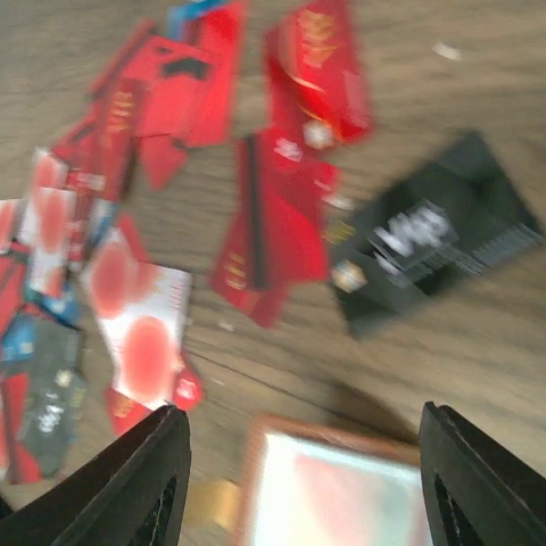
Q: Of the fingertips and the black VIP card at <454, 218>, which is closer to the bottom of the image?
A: The fingertips are nearer the bottom of the image than the black VIP card at <454, 218>.
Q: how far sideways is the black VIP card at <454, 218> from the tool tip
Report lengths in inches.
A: 2.3 inches right.
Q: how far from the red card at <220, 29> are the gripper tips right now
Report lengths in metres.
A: Roughly 0.252 metres.
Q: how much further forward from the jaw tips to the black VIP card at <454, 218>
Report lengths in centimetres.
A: 9.3 centimetres ahead.
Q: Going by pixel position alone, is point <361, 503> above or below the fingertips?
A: In the frame, point <361, 503> is below the fingertips.
